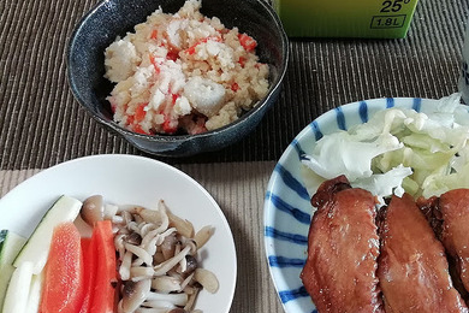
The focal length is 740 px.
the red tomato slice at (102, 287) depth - 0.428 metres
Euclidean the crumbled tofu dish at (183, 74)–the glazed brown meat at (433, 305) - 0.221 metres
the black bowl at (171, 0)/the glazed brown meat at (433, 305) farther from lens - the black bowl
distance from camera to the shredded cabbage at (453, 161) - 0.452 metres
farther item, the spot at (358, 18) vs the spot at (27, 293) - the spot at (358, 18)
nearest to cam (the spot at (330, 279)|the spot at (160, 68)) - the spot at (330, 279)
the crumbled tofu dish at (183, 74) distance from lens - 0.485 metres
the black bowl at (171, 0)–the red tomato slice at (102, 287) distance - 0.206 metres
